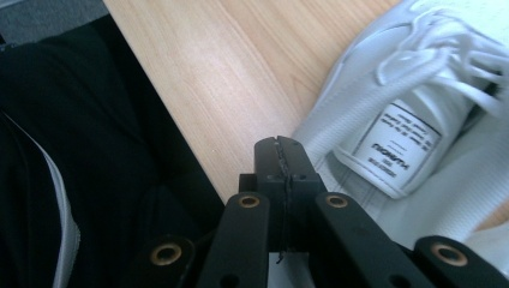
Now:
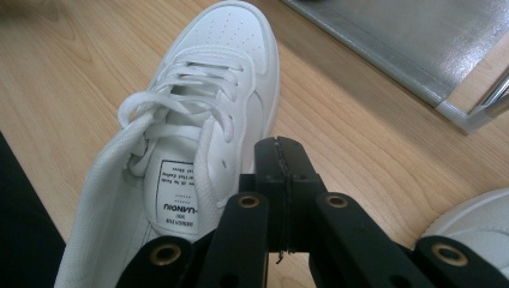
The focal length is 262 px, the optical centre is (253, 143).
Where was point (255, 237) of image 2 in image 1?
on the gripper
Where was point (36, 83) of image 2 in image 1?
out of view
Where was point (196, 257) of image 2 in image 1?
on the gripper
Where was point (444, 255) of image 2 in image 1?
on the gripper
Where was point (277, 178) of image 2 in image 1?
on the gripper
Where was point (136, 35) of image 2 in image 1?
out of view
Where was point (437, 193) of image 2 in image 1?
out of view
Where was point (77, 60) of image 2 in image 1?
out of view
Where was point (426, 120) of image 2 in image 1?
out of view
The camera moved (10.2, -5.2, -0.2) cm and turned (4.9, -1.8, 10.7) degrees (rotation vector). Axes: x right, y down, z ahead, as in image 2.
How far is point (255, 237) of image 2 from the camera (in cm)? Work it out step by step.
In image 1: it moves with the camera, so can't triangulate
Depth by eye ≈ 5.9 cm
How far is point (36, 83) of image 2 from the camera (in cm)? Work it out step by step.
In image 1: out of view, so can't triangulate
Depth by eye ≈ 25.4 cm
